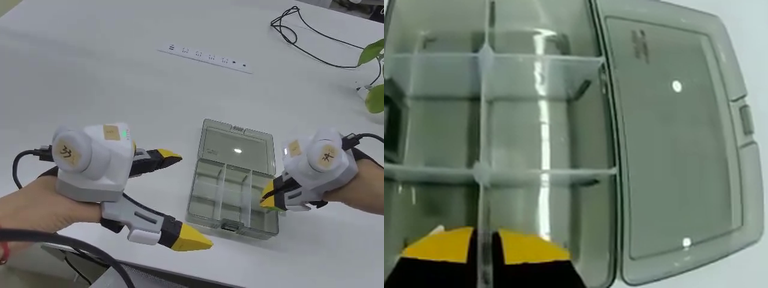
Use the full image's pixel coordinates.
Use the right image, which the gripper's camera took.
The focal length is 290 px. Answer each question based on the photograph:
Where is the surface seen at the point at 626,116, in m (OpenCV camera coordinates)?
(0.028, -0.014, 0.158)

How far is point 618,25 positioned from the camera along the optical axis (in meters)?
0.170

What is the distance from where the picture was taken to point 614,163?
5.26 inches

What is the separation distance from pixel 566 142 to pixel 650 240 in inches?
2.95

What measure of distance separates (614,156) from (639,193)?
1.23 inches

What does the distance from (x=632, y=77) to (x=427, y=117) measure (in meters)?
0.124

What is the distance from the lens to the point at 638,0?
169 millimetres

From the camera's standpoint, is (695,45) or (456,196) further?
(695,45)

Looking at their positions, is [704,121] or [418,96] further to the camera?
[704,121]

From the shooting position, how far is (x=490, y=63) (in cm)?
12.7

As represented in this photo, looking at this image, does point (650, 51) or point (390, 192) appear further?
point (650, 51)

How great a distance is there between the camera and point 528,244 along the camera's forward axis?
0.330ft

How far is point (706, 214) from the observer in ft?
0.538

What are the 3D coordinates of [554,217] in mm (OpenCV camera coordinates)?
(-11, 41, 162)

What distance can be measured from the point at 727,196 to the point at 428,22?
0.737 ft

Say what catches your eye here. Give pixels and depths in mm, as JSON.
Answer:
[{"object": "box", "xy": [423, 108], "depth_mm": 156}]

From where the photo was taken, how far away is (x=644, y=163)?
0.516 feet

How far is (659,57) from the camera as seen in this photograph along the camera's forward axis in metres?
0.176
